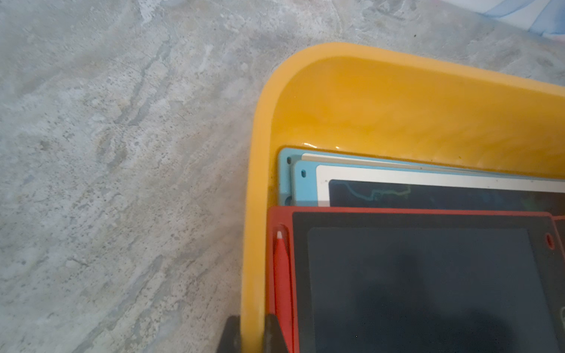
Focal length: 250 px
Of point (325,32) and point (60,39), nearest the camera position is point (60,39).
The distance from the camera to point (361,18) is 9.8 in.
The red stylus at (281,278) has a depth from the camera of 5.9 in.
